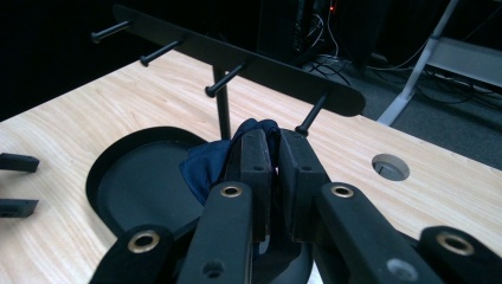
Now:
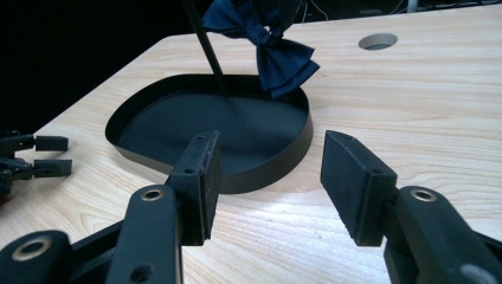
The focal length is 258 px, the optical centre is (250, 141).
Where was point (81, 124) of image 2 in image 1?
[58, 137]
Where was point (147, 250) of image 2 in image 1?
on the gripper
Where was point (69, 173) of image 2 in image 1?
[30, 213]
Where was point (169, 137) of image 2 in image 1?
[157, 210]
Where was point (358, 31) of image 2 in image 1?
[374, 141]
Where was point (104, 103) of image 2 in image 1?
[91, 115]
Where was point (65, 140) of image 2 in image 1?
[36, 162]
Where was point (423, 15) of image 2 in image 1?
[437, 151]
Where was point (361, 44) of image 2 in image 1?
[374, 159]
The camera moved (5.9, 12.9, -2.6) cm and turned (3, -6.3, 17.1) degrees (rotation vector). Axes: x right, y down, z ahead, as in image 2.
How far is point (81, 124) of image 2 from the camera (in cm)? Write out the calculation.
Match in image 1: (58, 137)
Lens distortion: small
Without the rotation = (58, 137) rotated by (-3, 6.3, -17.1) degrees = (106, 199)
Disparity in y = 199 - 124 = 75 px
Pixels from centre = 199 - 141 = 58 px
Depth = (focal length * move down - pixels from centre * move ahead) / disparity = (258 * 12.9 - 58 * (-2.6)) / 75 = (3328.2 - (-150.8)) / 75 = 3479 / 75 = 46.4 cm
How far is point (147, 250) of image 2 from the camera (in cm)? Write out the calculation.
Match in image 1: it moves with the camera, so can't triangulate
Estimated depth: about 5.1 cm
